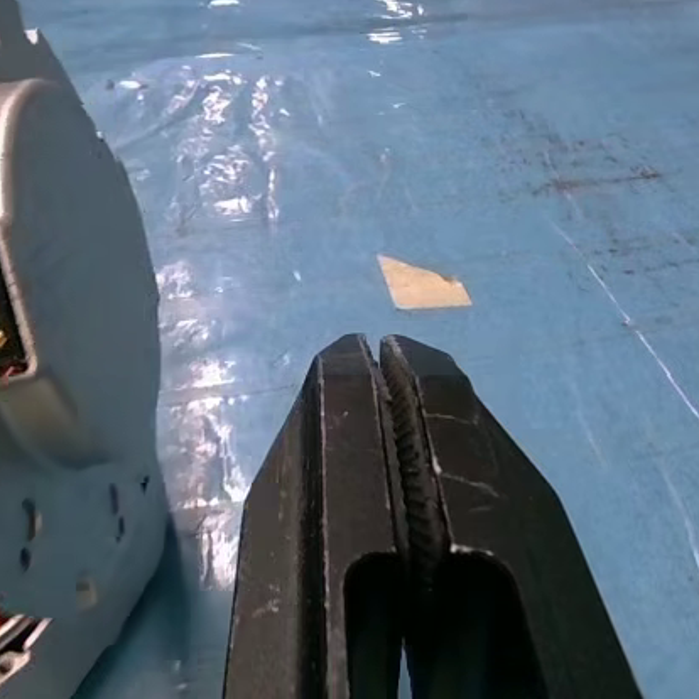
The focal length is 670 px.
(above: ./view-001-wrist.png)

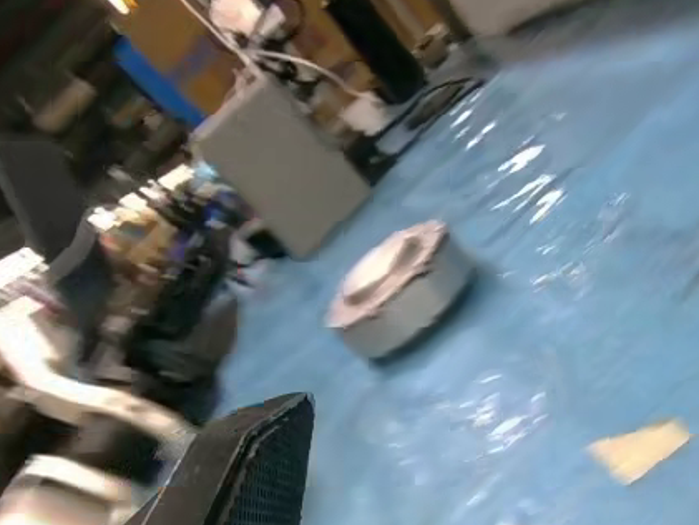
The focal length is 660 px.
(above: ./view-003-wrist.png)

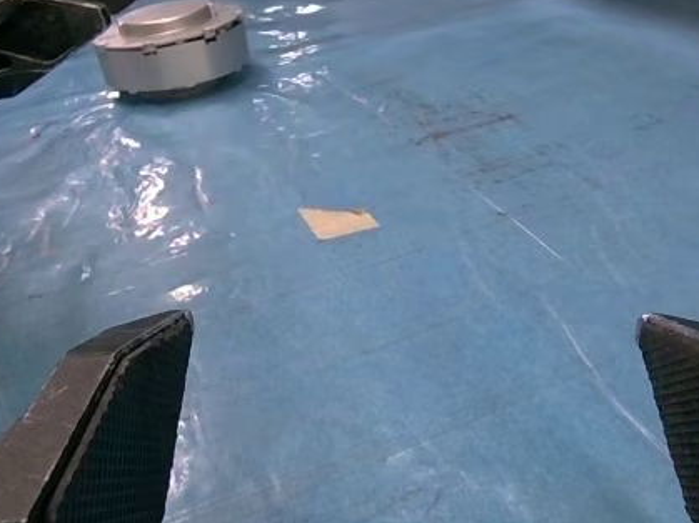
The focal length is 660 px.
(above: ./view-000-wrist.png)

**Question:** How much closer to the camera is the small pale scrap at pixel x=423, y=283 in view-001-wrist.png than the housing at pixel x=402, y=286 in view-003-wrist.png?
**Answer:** 5.5 inches.

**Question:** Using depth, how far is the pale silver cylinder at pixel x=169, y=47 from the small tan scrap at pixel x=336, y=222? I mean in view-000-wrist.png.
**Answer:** About 6.9 inches.

